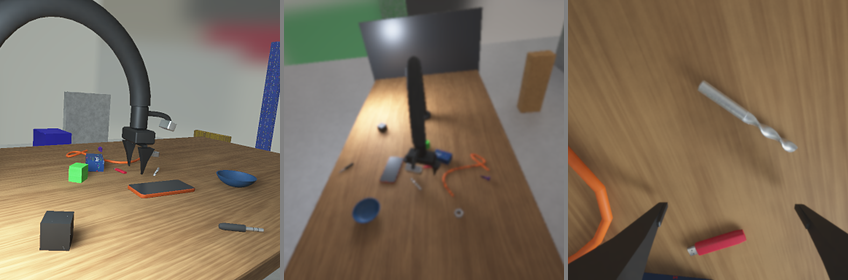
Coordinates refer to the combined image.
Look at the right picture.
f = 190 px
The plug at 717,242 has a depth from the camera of 14.1 centimeters.
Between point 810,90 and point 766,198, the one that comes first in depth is point 810,90.
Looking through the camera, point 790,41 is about 10.0 centimeters away.
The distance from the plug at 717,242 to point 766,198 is 5.0 centimeters.
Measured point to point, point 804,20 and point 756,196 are 11.1 centimeters apart.
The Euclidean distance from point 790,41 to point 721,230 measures 13.4 centimeters.
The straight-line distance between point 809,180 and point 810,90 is 6.2 centimeters.
